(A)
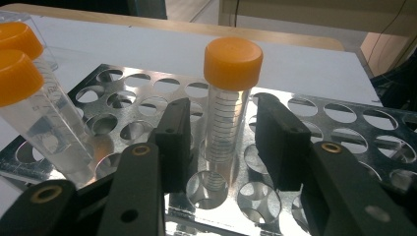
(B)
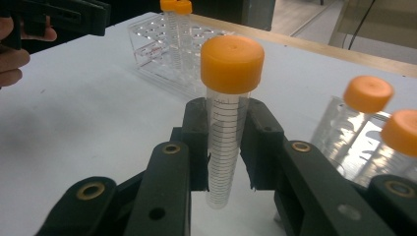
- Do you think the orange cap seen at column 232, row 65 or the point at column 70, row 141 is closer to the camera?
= orange cap seen at column 232, row 65
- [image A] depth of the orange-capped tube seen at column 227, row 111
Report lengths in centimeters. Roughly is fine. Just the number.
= 8
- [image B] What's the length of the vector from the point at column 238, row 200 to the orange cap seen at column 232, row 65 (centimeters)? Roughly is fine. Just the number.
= 17
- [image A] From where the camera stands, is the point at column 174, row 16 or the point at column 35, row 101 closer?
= point at column 35, row 101
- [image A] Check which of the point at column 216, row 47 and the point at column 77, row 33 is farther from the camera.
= point at column 77, row 33
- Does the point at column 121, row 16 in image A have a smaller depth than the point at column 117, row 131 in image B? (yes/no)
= No
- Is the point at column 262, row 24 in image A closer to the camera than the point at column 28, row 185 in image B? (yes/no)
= No
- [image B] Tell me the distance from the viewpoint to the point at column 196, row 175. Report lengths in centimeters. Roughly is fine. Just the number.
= 8
